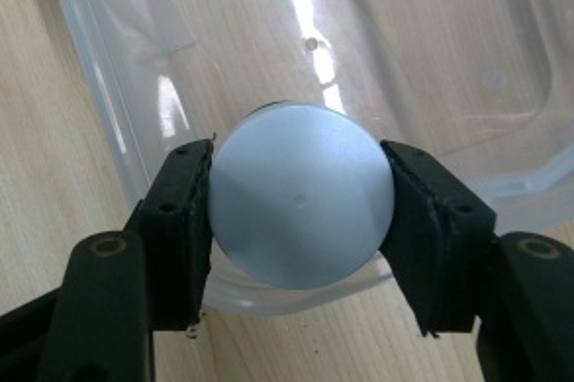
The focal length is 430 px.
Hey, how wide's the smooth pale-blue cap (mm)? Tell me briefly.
Around 38 mm, I'd say.
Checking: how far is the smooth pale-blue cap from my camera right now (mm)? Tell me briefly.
Roughly 88 mm from the viewpoint.
